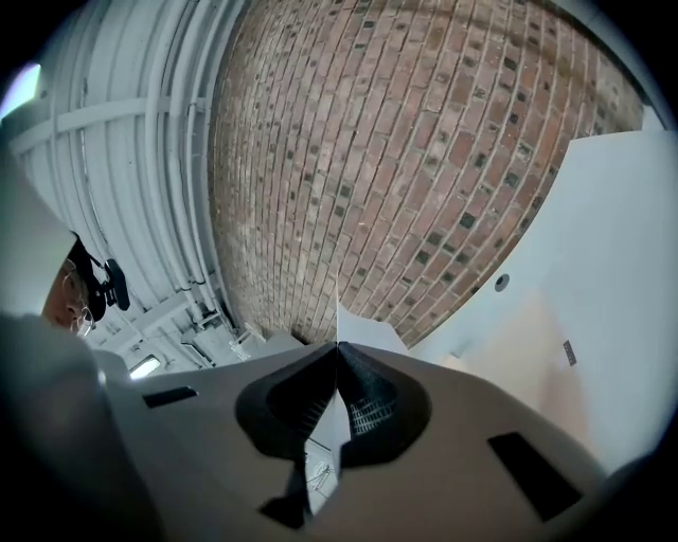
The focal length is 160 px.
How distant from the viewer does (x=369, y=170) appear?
1.609ft

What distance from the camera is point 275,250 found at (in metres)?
0.909

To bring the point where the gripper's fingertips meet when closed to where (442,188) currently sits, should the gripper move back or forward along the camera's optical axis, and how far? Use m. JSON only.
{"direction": "forward", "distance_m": 0.304}

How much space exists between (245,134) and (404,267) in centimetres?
105.8

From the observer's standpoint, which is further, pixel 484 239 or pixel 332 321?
pixel 332 321

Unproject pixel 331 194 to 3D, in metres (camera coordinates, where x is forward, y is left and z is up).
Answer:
(0.594, 0.035, 0.282)

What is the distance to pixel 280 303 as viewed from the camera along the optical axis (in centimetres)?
116.4

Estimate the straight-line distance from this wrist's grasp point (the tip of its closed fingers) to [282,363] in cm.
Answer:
3.9

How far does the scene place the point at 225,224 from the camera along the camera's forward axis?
1121mm

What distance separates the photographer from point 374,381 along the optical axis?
72 mm

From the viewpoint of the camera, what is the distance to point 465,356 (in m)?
0.347

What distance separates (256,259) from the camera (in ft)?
3.500

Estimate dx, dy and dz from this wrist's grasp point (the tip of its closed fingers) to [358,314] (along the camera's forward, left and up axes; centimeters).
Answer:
(69.9, -10.3, -20.1)

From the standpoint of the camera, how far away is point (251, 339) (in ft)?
5.278

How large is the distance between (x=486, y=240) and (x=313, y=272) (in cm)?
75.6

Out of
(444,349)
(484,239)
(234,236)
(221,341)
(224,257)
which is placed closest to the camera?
(484,239)

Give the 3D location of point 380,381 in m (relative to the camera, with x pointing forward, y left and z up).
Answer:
(0.068, -0.020, -0.058)

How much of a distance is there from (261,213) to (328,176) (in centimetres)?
49.6

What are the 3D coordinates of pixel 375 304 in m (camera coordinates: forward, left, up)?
(0.725, -0.166, -0.179)

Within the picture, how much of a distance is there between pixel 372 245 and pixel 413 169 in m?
0.301

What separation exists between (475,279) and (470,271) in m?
0.039

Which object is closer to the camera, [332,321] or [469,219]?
[469,219]

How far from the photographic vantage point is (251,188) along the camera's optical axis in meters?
0.797

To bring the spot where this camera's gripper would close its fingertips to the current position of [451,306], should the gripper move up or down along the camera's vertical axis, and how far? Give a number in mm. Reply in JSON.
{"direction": "down", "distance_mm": 106}

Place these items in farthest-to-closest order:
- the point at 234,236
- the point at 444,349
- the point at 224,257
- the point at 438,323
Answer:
the point at 224,257, the point at 234,236, the point at 438,323, the point at 444,349

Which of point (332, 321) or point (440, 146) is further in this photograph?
point (332, 321)

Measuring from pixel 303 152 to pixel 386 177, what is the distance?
356 millimetres
